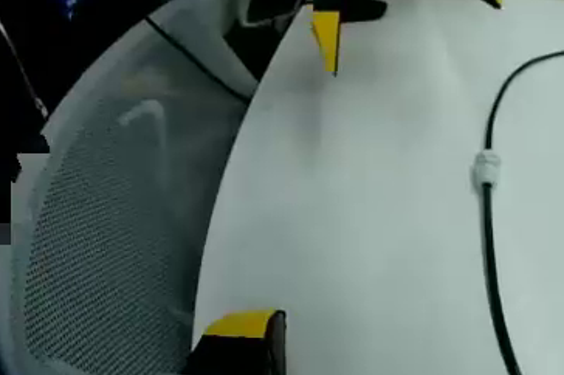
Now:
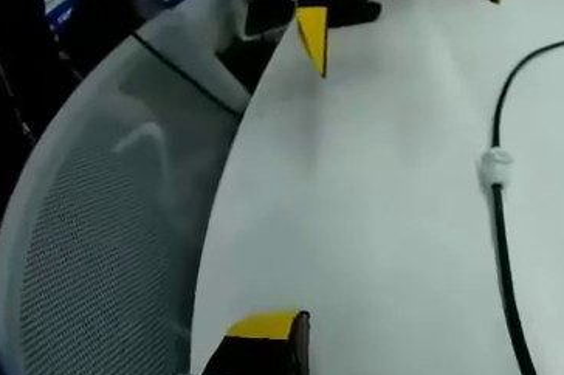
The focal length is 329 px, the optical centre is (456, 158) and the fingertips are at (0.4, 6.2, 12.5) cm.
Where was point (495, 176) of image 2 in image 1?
[485, 176]
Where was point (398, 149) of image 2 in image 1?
[397, 147]
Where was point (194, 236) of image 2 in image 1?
[194, 220]
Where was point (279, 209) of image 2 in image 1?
[280, 203]
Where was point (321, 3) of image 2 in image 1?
[334, 8]
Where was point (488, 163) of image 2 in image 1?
[480, 163]
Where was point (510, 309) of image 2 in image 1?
[494, 304]
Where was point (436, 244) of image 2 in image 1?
[428, 237]
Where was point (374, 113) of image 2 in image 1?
[377, 111]
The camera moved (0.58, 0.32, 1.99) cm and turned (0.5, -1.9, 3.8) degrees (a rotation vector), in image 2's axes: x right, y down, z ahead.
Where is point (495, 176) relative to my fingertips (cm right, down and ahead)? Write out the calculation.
In image 1: (485, 176)
Lens distortion: small
Corrected for the turn = (485, 176) rotated by (-0.5, 1.9, -3.8) degrees = (497, 177)
Disparity in x = 497 - 495 = 2 px, too small to triangulate
Depth by eye ~ 25.6 cm
Right of the camera = (x - centre x) * depth / focal length = (495 - 456) * 25.6 / 329 = 3.0 cm
Down from the camera = (y - centre y) * depth / focal length = (176 - 158) * 25.6 / 329 = 1.4 cm
From the fingertips = (right, down, depth) - fingertips = (3.0, 1.4, 25.6) - (0.4, 6.2, 12.5) = (2.6, -4.8, 13.1) cm
Between the fingers? no
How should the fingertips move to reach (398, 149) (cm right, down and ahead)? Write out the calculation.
In image 1: (397, 147)
Lens distortion: too large to triangulate
Depth by eye ~ 28.5 cm
Right of the camera = (x - centre x) * depth / focal length = (398 - 456) * 28.5 / 329 = -5.0 cm
Down from the camera = (y - centre y) * depth / focal length = (149 - 158) * 28.5 / 329 = -0.8 cm
From the fingertips = (right, down, depth) - fingertips = (-5.0, -0.8, 28.5) - (0.4, 6.2, 12.5) = (-5.4, -7.0, 16.0) cm
Between the fingers? no
